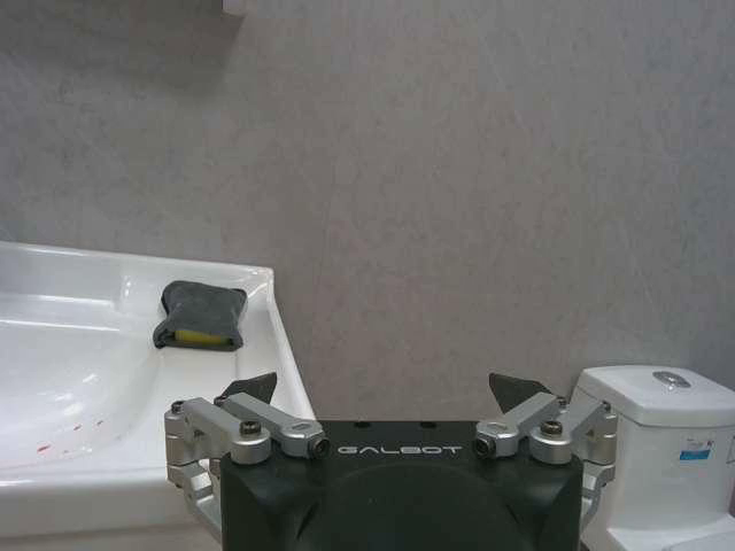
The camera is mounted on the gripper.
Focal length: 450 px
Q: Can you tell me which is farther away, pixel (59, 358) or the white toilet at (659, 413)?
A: the white toilet at (659, 413)
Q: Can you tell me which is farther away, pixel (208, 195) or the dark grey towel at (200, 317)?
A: pixel (208, 195)
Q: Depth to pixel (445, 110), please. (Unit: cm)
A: 75.4 centimetres
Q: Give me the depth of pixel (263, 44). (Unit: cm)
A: 65.5 centimetres
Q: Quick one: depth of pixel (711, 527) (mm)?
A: 897 millimetres
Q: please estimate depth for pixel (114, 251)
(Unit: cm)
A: 66.7 centimetres
